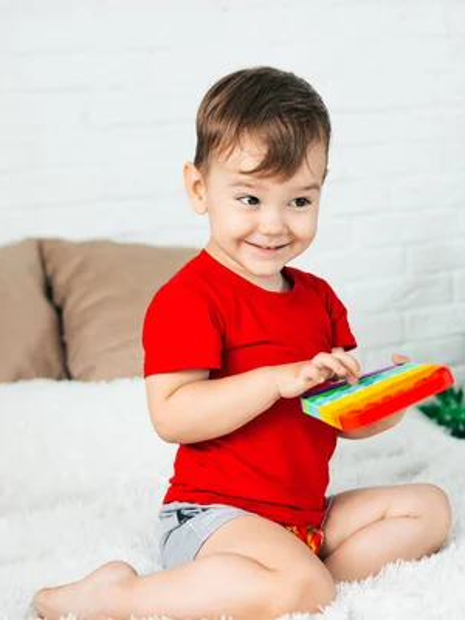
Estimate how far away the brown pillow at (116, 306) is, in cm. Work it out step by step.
Edges: (41, 252), (196, 252)
Physical span ≈ 30.5 cm
Span in pixels = 196 − 41 = 155 px
Focal length ≈ 970 px
Distance = focal length × physical span / span in pixels = 970 × 30.5 / 155 = 190.9 cm
